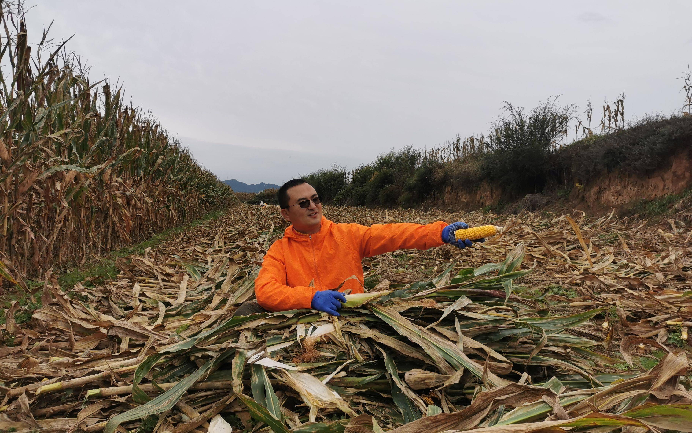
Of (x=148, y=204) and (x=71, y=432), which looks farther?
(x=148, y=204)

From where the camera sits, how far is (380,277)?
3.14 m

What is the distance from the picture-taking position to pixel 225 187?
2691cm

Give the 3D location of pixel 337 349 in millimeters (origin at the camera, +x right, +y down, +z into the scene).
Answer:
(-36, 599, 1733)

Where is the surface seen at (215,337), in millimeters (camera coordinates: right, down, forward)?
(-631, 582, 1858)

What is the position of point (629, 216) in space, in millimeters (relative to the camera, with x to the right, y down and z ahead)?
(6025, 2, 8188)

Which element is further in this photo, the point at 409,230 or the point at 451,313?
the point at 409,230

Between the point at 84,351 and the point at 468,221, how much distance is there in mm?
6924

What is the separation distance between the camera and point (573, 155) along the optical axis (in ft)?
36.6

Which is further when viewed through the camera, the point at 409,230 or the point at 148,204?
the point at 148,204

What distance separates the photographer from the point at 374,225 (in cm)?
256

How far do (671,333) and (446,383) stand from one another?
5.73ft

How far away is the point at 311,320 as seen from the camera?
1.95 metres

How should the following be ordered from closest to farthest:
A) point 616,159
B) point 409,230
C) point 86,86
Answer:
point 409,230 → point 86,86 → point 616,159

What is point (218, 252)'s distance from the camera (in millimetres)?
4898

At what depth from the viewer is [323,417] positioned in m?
1.41

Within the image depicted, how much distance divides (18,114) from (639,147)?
439 inches

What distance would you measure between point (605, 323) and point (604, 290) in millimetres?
805

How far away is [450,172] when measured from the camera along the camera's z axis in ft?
55.5

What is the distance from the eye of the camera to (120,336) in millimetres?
2086

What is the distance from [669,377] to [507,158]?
41.2ft

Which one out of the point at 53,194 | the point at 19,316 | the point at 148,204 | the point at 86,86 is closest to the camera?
the point at 19,316

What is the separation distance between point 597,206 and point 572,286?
8.28m
